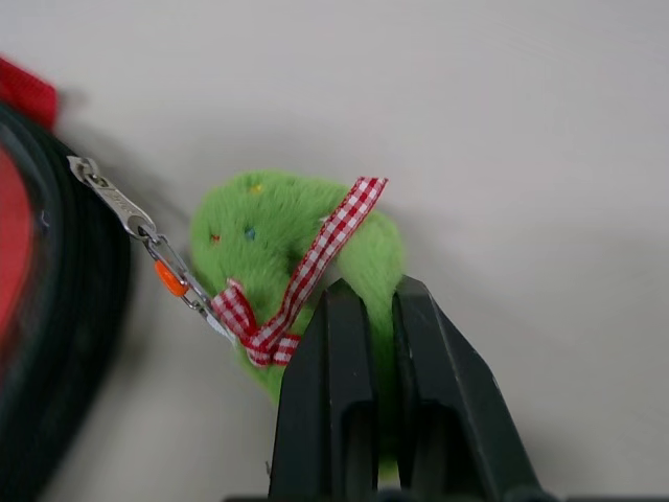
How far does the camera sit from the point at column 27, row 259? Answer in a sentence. I'd estimate 11.0 centimeters.
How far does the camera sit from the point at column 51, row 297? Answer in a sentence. I'd estimate 10.2 centimeters.
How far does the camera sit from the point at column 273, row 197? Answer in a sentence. I'd estimate 9.9 centimeters.
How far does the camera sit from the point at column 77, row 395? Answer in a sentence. I'd estimate 10.3 centimeters.
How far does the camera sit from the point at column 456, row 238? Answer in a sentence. I'd estimate 12.2 centimeters.
